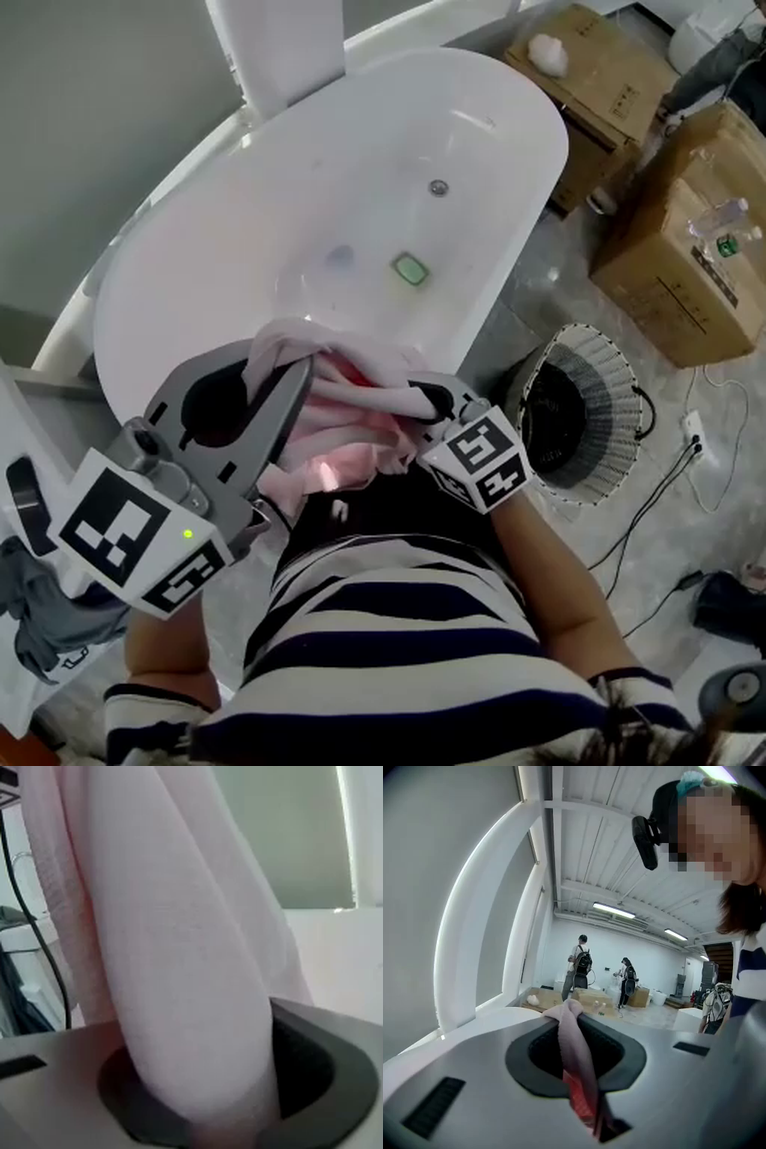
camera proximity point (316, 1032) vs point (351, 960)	Point (316, 1032)
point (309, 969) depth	648 millimeters
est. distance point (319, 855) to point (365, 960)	446 millimeters
